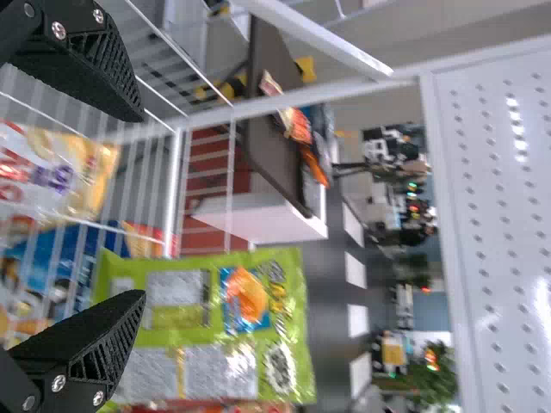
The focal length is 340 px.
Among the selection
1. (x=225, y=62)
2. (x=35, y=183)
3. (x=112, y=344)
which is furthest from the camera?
(x=225, y=62)

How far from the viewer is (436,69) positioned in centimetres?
37.8

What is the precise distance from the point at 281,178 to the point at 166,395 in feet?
3.526

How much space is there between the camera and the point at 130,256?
0.426m

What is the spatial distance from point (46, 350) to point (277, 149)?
1268 millimetres

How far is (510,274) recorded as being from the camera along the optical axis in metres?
0.300

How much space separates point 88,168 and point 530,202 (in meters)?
0.571

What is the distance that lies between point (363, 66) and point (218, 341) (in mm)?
332

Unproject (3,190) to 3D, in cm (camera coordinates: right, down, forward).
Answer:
(-36.3, -1.8, 44.3)

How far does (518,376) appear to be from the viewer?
0.903 ft

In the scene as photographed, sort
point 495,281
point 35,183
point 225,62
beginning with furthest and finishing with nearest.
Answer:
point 225,62 > point 35,183 > point 495,281

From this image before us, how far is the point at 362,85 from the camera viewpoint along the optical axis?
16.09 inches

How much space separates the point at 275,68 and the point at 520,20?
1.150 meters

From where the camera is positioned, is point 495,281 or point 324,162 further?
point 324,162

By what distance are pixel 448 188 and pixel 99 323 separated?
0.325 meters

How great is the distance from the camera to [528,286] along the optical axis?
293 mm

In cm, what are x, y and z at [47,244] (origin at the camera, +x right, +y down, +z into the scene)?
(-29.9, 5.2, 43.4)

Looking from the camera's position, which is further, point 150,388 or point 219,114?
point 219,114

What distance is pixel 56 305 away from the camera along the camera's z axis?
40.1 centimetres

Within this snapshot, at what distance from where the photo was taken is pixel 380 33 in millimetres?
1739

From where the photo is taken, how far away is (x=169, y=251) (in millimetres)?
457

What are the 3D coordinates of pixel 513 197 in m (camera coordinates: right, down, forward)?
(0.220, -0.007, 0.316)

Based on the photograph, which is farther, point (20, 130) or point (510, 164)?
point (20, 130)
